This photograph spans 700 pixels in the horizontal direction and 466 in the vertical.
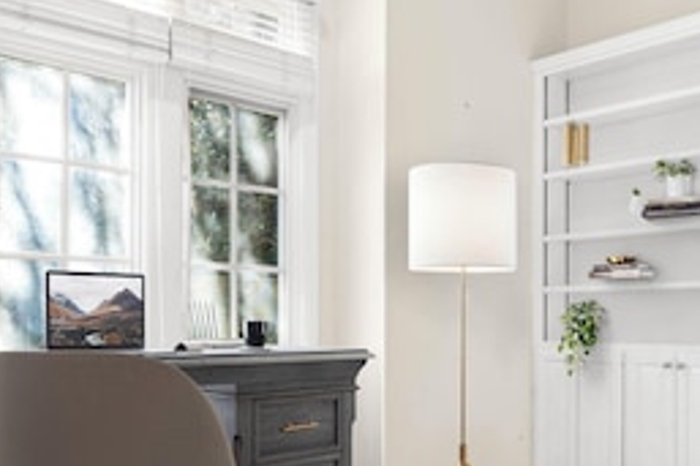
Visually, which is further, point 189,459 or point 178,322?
point 178,322

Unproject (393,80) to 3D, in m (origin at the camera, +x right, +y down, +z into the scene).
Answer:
(0.23, -0.71, 4.07)

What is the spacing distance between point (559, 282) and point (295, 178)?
5.14 feet

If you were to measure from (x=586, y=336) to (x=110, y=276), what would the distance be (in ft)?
7.58

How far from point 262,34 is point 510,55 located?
1380 mm

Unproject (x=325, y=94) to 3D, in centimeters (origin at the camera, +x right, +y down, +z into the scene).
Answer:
(-9, -66, 427)

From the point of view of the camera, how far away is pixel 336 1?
14.3ft

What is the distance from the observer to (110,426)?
6.44 ft

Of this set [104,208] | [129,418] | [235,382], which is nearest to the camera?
[129,418]

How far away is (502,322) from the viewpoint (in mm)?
4399

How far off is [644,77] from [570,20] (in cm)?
73

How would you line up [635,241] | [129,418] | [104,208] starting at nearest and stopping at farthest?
[129,418], [104,208], [635,241]

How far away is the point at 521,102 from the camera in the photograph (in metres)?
4.64

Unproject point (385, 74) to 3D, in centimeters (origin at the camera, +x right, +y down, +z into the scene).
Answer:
(19, -73, 404)

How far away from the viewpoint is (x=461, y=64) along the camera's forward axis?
4.37 m

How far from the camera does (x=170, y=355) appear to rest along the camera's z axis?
111 inches

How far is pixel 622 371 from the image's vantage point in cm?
403

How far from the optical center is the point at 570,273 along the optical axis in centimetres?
459

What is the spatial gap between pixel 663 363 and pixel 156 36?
269 cm

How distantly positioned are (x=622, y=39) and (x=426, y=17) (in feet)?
3.30

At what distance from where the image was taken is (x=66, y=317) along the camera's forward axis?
306 centimetres

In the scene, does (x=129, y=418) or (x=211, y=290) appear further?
(x=211, y=290)

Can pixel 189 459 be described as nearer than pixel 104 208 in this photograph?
Yes
